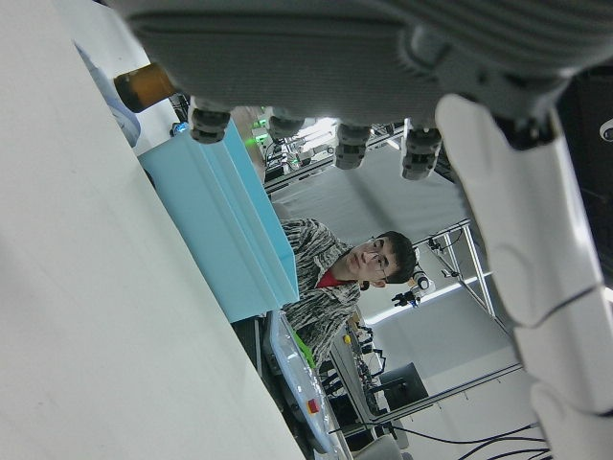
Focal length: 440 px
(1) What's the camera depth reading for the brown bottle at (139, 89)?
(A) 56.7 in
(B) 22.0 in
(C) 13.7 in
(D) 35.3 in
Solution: D
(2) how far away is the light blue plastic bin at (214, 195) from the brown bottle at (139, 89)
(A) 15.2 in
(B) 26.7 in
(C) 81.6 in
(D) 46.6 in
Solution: A
